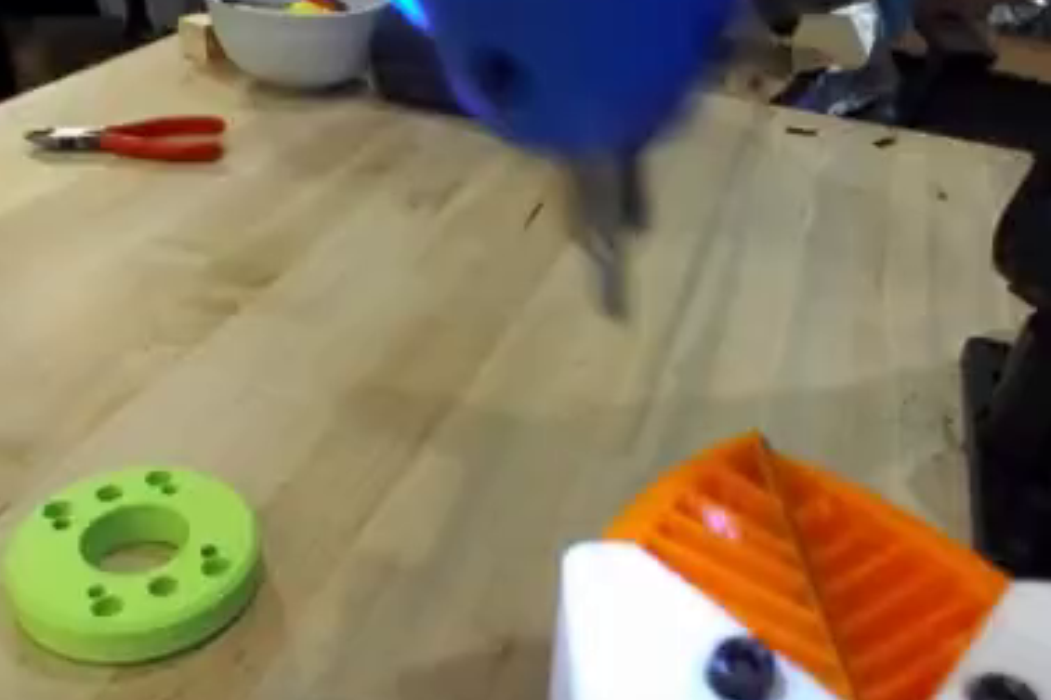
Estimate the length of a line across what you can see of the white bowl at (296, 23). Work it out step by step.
Real size ≈ 13.0 cm
Edge pixels: (210, 27), (374, 27)
Size in the image = 374 - 210 = 164 px
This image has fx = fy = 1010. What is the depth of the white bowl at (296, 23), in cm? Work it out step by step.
Distance from the camera = focal length * real size / size in the image = 1010 * 13.0 / 164 = 80.1 cm
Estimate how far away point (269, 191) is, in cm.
68.3
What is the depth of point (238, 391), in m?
0.488
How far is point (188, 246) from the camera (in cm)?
60.5
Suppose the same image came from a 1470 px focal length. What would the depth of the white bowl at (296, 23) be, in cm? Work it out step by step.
Distance from the camera = focal length * real size / size in the image = 1470 * 13.0 / 164 = 116.5 cm
